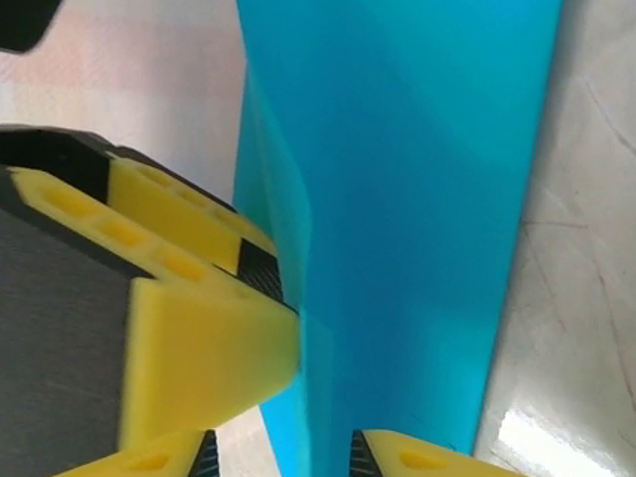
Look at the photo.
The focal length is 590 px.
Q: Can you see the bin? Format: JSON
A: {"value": false}
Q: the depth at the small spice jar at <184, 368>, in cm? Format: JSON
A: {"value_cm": null}
Q: Estimate depth: the point at <507, 362>. Give it in cm. Format: JSON
A: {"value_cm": 10.9}
Q: Find the paper. Give the pixel, then the depth in cm. Format: JSON
A: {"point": [416, 148], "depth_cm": 12.0}
Q: Which one is more distant from the lens: the point at <23, 105> or the point at <246, 91>? Format: JSON
A: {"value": "point at <23, 105>"}
